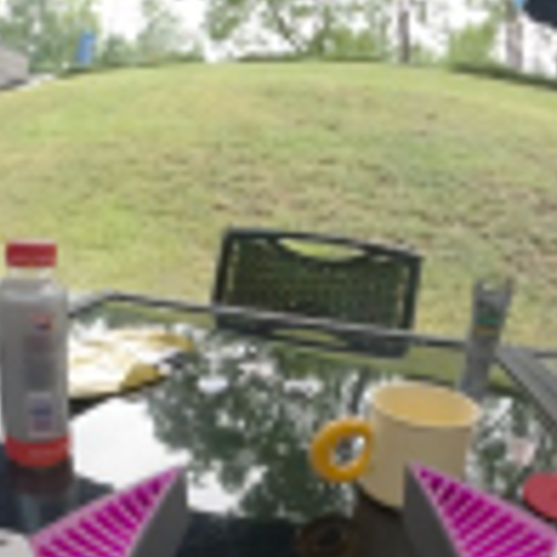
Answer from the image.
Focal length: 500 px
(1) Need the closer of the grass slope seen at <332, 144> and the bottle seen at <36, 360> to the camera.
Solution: the bottle
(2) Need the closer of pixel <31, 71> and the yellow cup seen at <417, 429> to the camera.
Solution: the yellow cup seen at <417, 429>
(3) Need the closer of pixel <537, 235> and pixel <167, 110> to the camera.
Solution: pixel <537, 235>
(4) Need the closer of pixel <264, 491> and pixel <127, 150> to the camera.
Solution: pixel <264, 491>
